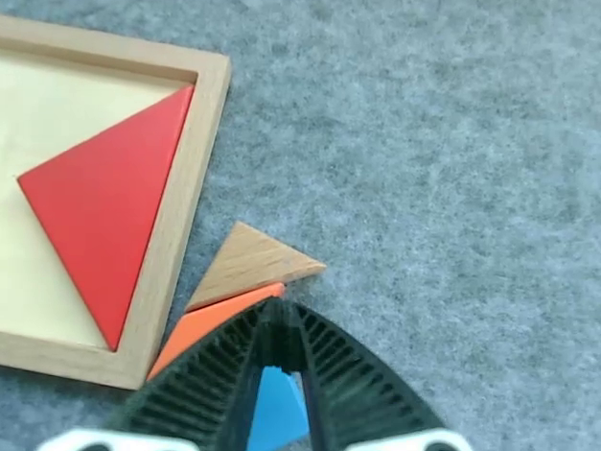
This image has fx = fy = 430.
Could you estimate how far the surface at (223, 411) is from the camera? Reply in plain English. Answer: The surface at (223, 411) sits 0.084 m from the camera.
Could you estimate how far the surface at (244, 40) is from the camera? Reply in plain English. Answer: The surface at (244, 40) sits 0.176 m from the camera.
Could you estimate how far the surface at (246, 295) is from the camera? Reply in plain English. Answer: The surface at (246, 295) sits 0.139 m from the camera.
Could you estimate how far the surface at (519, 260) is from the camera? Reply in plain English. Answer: The surface at (519, 260) sits 0.154 m from the camera.
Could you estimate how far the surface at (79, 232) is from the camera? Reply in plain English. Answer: The surface at (79, 232) sits 0.144 m from the camera.
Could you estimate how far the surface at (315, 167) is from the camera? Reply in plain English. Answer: The surface at (315, 167) sits 0.162 m from the camera.
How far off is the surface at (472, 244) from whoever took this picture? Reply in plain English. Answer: From the lens, the surface at (472, 244) is about 0.155 m away.
